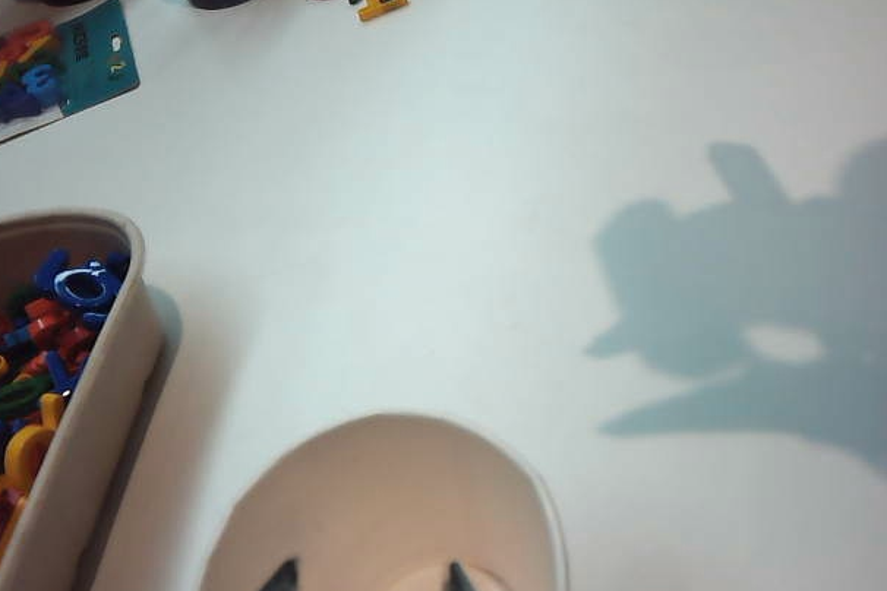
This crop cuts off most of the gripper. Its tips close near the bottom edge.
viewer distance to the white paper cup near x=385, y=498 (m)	0.17
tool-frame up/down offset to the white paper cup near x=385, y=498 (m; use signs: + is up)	-0.04
